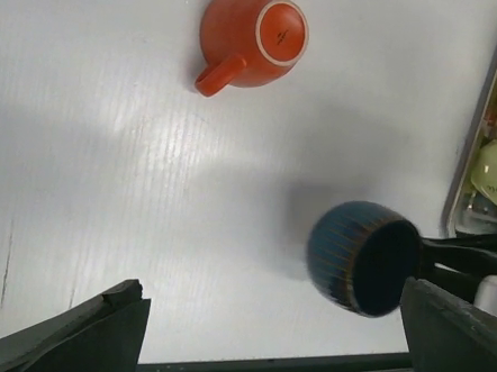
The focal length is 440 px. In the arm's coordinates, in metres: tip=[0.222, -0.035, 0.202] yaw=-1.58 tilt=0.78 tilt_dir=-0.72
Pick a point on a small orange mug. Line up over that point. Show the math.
Small orange mug: at (252, 32)
Spot straight below the gripper: (128, 187)
Offset right in the picture: about 0.068 m
Offset up in the picture: about 0.095 m
Picture right, in the arm's axes = (cos(yaw), sin(yaw)) = (cos(-1.58), sin(-1.58)) = (-0.009, -1.000)
Picture up, in the arm's axes = (-sin(yaw), cos(yaw)) = (1.000, -0.009)
Move = offset right * picture right + offset up * picture up = 0.068 * (-0.009, -1.000) + 0.095 * (1.000, -0.009) = (0.094, -0.069) m
Target = tip + move = (0.222, -0.035) + (0.094, -0.069) = (0.316, -0.104) m
Distance to move = sqrt(0.094^2 + (-0.069)^2) = 0.117 m
Lined up already (within 0.02 m)? 0.117 >= 0.02, so no
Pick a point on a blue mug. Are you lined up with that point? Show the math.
Blue mug: at (362, 246)
Spot straight below the gripper: (128, 187)
Offset right in the picture: about 0.127 m
Offset up in the picture: about -0.040 m
Picture right, in the arm's axes = (cos(yaw), sin(yaw)) = (cos(-1.58), sin(-1.58)) = (-0.009, -1.000)
Picture up, in the arm's axes = (-sin(yaw), cos(yaw)) = (1.000, -0.009)
Move = offset right * picture right + offset up * picture up = 0.127 * (-0.009, -1.000) + (-0.040) * (1.000, -0.009) = (-0.041, -0.127) m
Target = tip + move = (0.222, -0.035) + (-0.041, -0.127) = (0.181, -0.162) m
Distance to move = sqrt((-0.041)^2 + (-0.127)^2) = 0.133 m
Lined up (within 0.02 m)? 0.133 >= 0.02, so no
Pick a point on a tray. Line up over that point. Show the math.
Tray: at (470, 212)
Spot straight below the gripper: (128, 187)
Offset right in the picture: about 0.369 m
Offset up in the picture: about -0.072 m
Picture right, in the arm's axes = (cos(yaw), sin(yaw)) = (cos(-1.58), sin(-1.58)) = (-0.009, -1.000)
Picture up, in the arm's axes = (-sin(yaw), cos(yaw)) = (1.000, -0.009)
Move = offset right * picture right + offset up * picture up = 0.369 * (-0.009, -1.000) + (-0.072) * (1.000, -0.009) = (-0.075, -0.368) m
Target = tip + move = (0.222, -0.035) + (-0.075, -0.368) = (0.147, -0.403) m
Distance to move = sqrt((-0.075)^2 + (-0.368)^2) = 0.376 m
Lined up already (within 0.02 m)? 0.376 >= 0.02, so no
